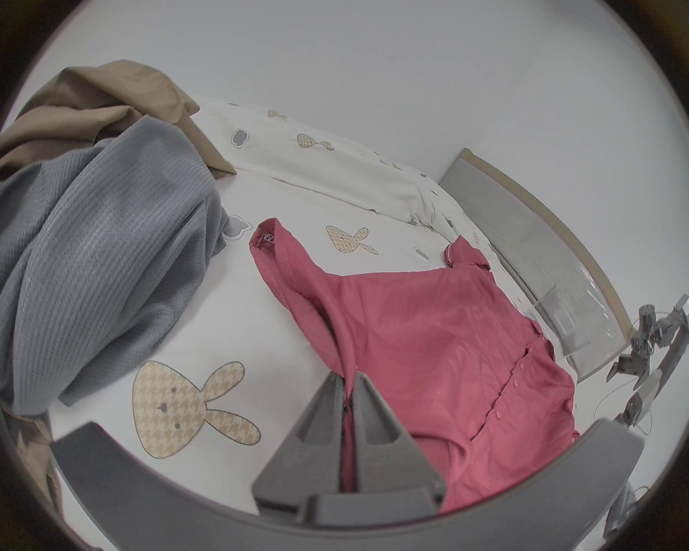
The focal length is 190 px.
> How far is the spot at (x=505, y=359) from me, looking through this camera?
about 8.7 inches
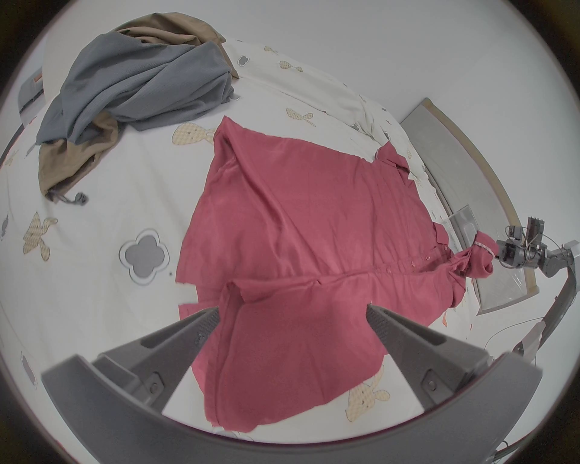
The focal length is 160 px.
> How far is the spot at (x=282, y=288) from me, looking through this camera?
about 5.5 inches
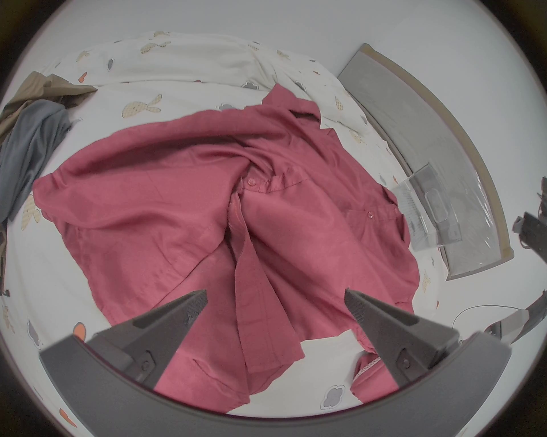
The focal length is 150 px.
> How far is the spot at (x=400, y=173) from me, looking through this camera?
about 21.3 inches
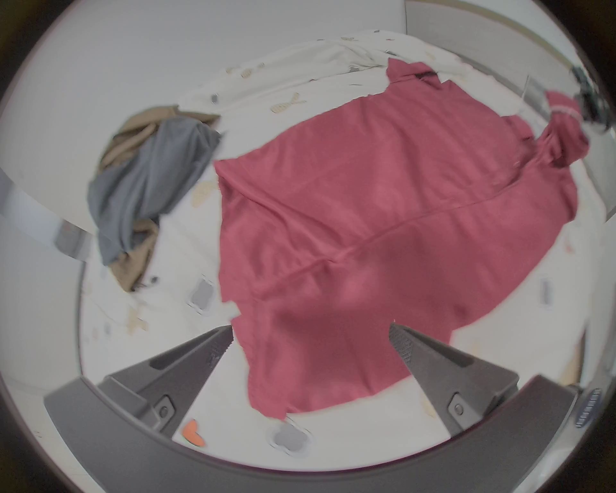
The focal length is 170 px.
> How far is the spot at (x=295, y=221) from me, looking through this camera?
about 6.5 inches
